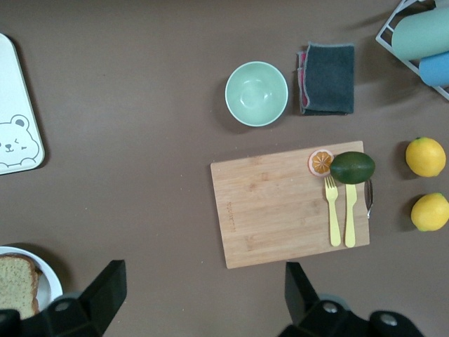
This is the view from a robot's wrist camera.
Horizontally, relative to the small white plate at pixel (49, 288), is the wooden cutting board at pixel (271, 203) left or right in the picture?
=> right
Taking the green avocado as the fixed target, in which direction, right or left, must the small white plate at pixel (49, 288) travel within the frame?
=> right
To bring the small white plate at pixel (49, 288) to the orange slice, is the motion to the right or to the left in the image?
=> right
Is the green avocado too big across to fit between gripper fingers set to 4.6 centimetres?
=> Yes.
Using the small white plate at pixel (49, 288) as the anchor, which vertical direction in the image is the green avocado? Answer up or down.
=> up
